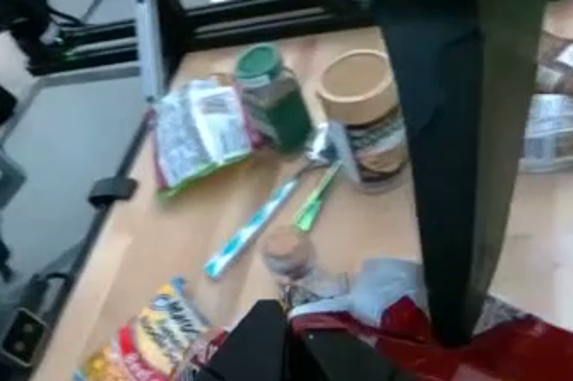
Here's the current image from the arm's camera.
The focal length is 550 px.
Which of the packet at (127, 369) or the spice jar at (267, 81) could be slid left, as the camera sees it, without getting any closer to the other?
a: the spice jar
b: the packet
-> b
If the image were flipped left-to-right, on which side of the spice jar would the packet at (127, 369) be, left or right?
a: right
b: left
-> a
